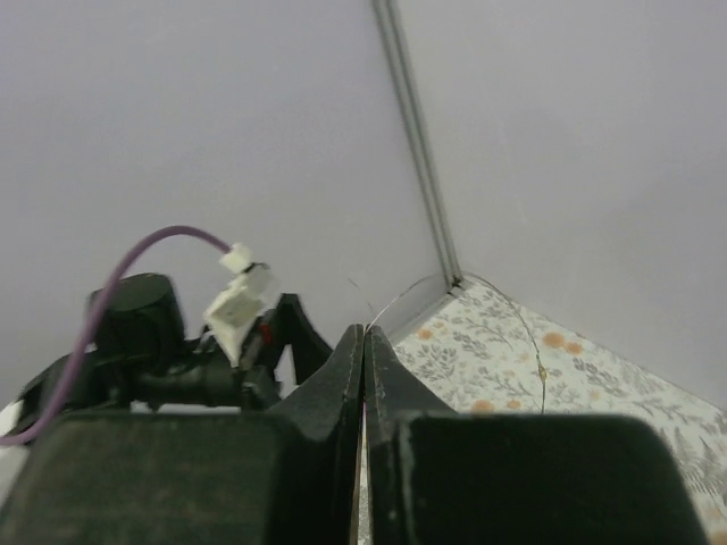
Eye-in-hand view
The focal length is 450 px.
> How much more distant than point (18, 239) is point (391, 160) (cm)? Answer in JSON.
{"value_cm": 28.2}
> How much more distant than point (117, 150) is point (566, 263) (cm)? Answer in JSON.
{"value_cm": 14.7}
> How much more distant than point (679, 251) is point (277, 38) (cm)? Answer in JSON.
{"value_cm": 9.8}
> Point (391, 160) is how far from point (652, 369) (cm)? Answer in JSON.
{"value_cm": 59.3}
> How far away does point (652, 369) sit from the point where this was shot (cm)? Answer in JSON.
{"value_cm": 73.9}
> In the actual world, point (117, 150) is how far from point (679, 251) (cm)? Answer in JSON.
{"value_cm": 76.8}
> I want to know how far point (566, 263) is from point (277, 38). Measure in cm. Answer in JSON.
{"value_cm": 59.3}
